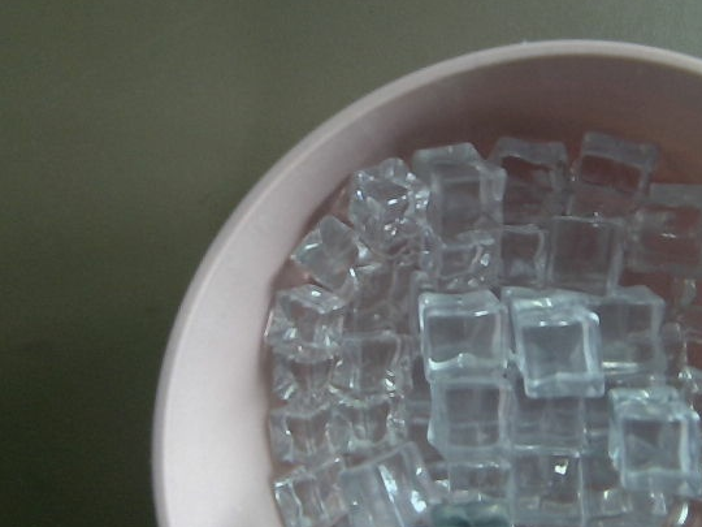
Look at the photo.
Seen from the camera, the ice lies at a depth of 18 centimetres.
